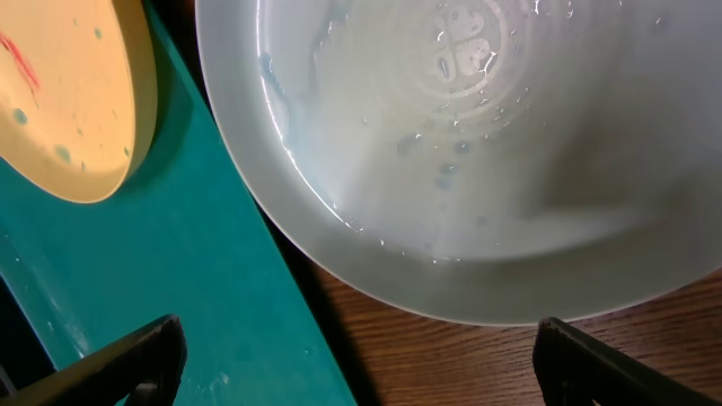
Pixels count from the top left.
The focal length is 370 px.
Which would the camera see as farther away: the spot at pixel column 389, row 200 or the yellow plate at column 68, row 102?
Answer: yellow plate at column 68, row 102
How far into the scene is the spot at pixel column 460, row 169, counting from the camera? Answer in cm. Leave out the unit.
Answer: 14
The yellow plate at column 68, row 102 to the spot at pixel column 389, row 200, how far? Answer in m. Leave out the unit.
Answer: 0.20
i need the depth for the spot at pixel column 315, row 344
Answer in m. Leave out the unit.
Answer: 0.19
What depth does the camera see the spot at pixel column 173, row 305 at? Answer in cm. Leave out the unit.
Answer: 24
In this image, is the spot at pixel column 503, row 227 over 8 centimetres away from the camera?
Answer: Yep.
